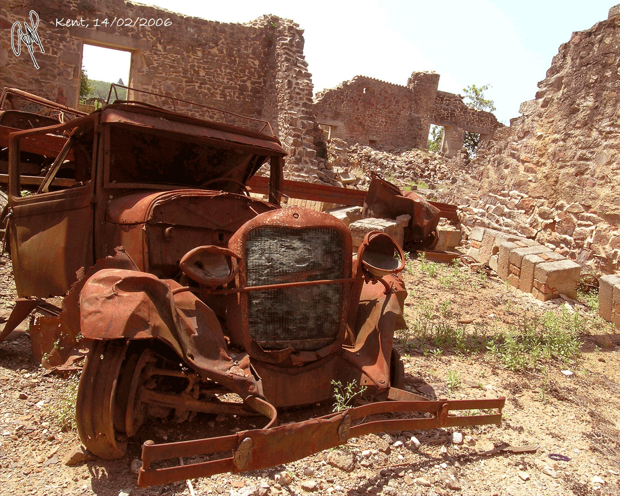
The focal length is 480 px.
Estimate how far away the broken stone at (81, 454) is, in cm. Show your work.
Opposite edges: (63, 463), (93, 455)
Physical size ≈ 16.5 cm
Size in pixels = √((93 - 63)² + (463 - 455)²) = 31 px
Depth = focal length × physical size / size in pixels = 480 × 16.5 / 31 = 255.5 cm
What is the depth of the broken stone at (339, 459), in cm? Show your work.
Opposite edges: (327, 457), (355, 464)
Physical size ≈ 16.9 cm
Size in pixels = √((355 - 327)² + (464 - 457)²) = 29 px
Depth = focal length × physical size / size in pixels = 480 × 16.9 / 29 = 279.7 cm
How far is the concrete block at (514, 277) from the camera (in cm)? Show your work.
Opposite edges: (515, 266), (512, 286)
Physical size ≈ 32.1 cm
Size in pixels = √((515 - 512)² + (286 - 266)²) = 20 px
Depth = focal length × physical size / size in pixels = 480 × 32.1 / 20 = 770.4 cm
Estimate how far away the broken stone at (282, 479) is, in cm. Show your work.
Opposite edges: (275, 480), (289, 473)
Physical size ≈ 8.5 cm
Size in pixels = √((289 - 275)² + (480 - 473)²) = 16 px
Depth = focal length × physical size / size in pixels = 480 × 8.5 / 16 = 255.0 cm
